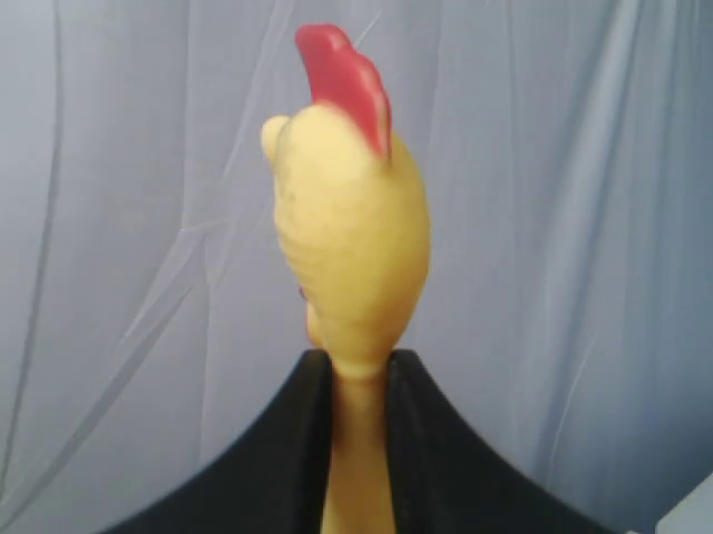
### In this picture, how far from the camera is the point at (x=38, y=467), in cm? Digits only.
36.7

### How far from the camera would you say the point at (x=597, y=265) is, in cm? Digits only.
83.3

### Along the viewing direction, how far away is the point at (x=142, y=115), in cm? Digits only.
39.2

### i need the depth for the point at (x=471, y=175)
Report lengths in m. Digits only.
0.639

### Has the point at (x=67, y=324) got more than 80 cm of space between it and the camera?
no

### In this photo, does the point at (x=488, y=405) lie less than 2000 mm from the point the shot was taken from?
yes

